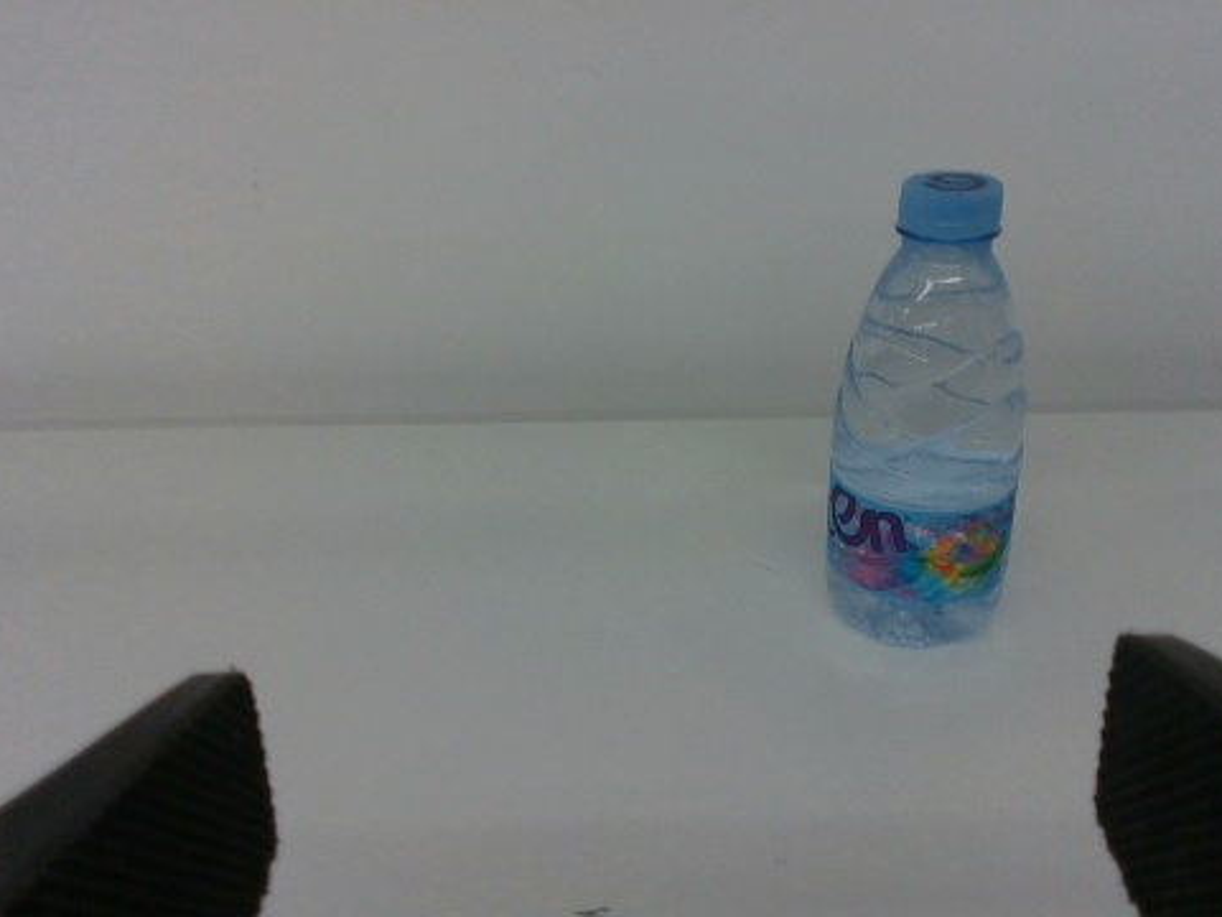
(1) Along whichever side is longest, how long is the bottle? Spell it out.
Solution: sixteen centimetres
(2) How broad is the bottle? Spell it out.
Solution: six centimetres
